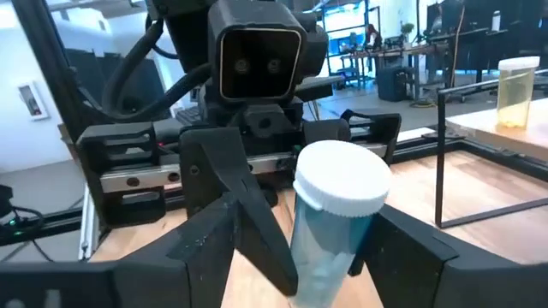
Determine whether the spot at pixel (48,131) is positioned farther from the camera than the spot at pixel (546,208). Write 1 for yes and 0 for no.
1
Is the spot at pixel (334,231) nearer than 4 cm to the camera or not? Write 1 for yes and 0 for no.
0
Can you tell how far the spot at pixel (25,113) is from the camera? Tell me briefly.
Around 374.1 cm.
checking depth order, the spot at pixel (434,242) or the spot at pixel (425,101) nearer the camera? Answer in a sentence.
That would be the spot at pixel (434,242).
